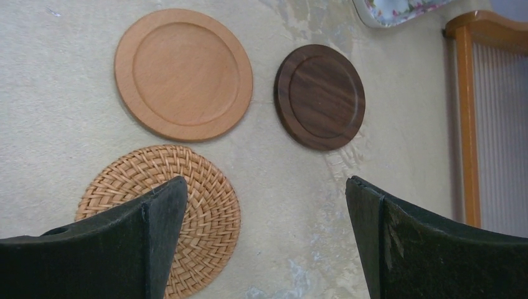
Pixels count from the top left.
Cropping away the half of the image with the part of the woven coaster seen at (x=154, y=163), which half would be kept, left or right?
right
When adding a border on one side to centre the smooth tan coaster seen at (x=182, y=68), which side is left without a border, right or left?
right
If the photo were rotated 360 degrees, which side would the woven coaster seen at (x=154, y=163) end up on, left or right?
left
